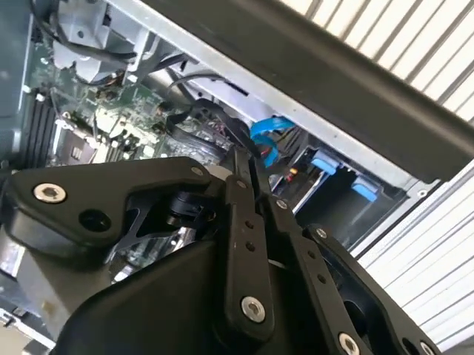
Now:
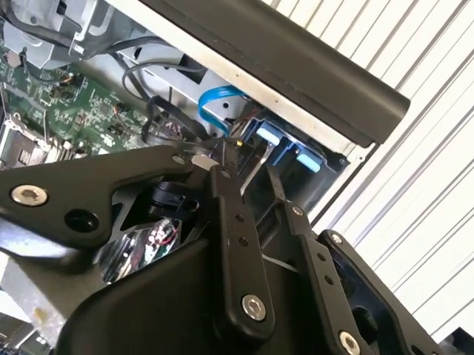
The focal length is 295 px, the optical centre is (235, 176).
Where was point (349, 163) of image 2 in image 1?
[408, 197]
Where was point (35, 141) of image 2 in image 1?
[85, 139]
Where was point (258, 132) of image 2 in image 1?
[313, 161]
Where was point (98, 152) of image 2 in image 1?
[143, 150]
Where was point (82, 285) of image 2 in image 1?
on the gripper
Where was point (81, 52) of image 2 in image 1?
[133, 79]
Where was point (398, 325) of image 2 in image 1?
on the gripper
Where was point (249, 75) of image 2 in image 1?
[307, 110]
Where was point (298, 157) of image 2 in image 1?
[353, 187]
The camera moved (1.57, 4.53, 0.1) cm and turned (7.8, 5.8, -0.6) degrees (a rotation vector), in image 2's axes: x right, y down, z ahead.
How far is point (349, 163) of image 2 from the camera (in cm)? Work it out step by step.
Match in image 1: (408, 197)
Lens distortion: small
Corrected for the turn = (408, 197) rotated by (-7.8, -5.8, 0.6) degrees = (372, 237)
Disparity in y = 237 - 163 = 74 px
Pixels from centre = 237 - 176 = 61 px
Depth = (focal length · move down - pixels from centre · move ahead) / disparity = (295 · 4.53 - 61 · 0.1) / 74 = (1336.35 - 6.1) / 74 = 1330.25 / 74 = 18.0 cm
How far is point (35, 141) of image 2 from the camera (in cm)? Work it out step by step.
Match in image 1: (85, 139)
Lens distortion: small
Corrected for the turn = (85, 139) rotated by (-7.8, -5.8, 0.6) degrees = (47, 177)
Disparity in y = 177 - 141 = 36 px
Pixels from centre = 177 - 176 = 1 px
Depth = (focal length · move down - pixels from centre · move ahead) / disparity = (295 · 4.53 - 1 · 0.1) / 36 = (1336.35 - 0.1) / 36 = 1336.25 / 36 = 37.1 cm
